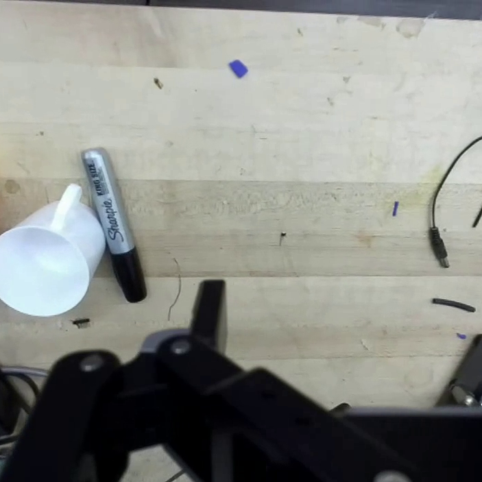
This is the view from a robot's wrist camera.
What's the grasp width for the white mug @ (44, 254)? Tell me briefly.
Around 9.3cm across.
Give the depth of the white mug @ (44, 254) relative to the camera. Tell me briefly.
It's roughly 36.5cm from the lens.
Please tell me the depth of the marker @ (97, 160) as seen from the camera. Tell me briefly.
Around 40.6cm.
dist the white mug @ (44, 254) to the marker @ (97, 160)? Tell me briefly.
Looks like 8.9cm.
